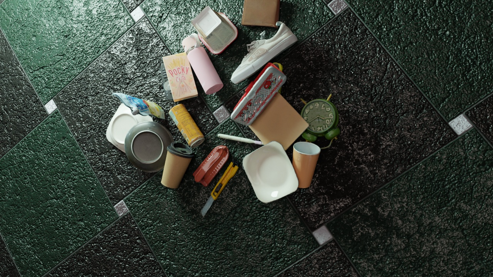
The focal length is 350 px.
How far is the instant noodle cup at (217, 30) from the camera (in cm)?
113.5
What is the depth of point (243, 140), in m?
1.13
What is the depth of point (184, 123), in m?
1.15
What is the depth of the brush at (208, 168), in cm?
114.1
